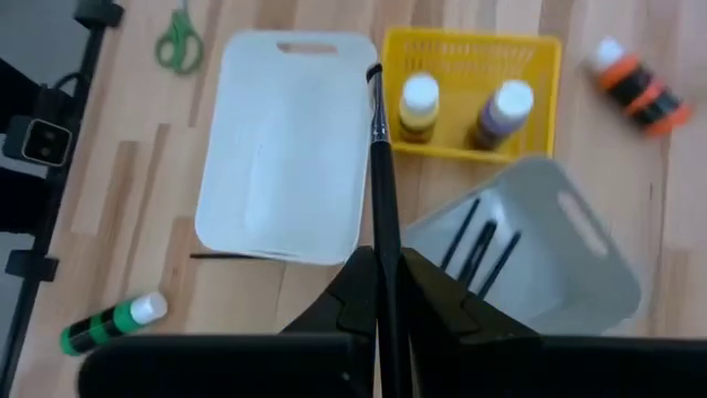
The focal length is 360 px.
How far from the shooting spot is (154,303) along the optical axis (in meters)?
0.360

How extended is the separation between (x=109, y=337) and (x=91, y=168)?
0.630ft

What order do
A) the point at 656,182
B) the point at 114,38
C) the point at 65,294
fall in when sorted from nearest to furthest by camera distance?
1. the point at 656,182
2. the point at 65,294
3. the point at 114,38

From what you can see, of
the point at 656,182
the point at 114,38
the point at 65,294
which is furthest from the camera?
the point at 114,38

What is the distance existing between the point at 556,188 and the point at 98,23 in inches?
20.98

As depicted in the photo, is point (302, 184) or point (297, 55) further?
point (302, 184)

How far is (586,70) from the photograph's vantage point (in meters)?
0.360

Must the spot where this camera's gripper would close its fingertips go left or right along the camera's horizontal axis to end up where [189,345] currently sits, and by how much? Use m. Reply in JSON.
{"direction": "left", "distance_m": 0.027}

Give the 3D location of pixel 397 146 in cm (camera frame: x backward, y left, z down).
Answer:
(-31.5, -3.8, -4.8)

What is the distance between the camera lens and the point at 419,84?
0.272 meters

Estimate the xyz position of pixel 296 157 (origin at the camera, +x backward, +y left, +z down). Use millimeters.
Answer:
(-381, 60, -46)

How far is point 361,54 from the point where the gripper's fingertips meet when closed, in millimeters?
256

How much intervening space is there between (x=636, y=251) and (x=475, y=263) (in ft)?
0.497

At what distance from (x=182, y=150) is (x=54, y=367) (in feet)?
0.887

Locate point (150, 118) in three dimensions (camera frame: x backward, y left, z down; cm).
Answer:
(-40.9, 23.3, -9.5)

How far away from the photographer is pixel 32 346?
390 mm

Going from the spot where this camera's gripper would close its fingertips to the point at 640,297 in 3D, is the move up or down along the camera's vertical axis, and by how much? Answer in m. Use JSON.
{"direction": "down", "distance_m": 0.051}

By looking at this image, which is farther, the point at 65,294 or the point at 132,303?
the point at 65,294

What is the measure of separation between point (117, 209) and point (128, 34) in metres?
0.211

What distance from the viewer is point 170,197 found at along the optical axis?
1.293 ft

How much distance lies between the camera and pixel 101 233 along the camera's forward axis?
15.67 inches

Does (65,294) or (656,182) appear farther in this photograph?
(65,294)

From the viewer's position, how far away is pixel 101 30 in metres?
0.432

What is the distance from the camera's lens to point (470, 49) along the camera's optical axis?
335 mm

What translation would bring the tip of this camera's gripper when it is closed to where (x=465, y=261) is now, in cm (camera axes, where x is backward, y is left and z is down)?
(-23.6, -9.7, 3.9)

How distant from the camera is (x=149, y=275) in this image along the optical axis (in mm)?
385

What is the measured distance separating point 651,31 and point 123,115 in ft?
1.885
